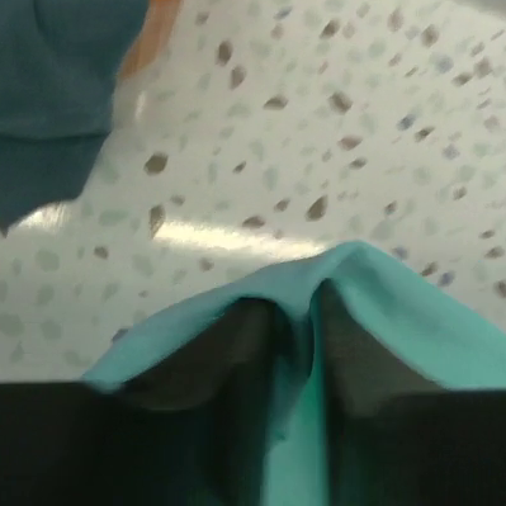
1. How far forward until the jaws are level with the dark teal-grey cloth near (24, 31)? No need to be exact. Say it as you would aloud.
Five inches.
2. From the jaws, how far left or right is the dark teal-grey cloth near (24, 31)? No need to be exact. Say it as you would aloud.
Left five inches.
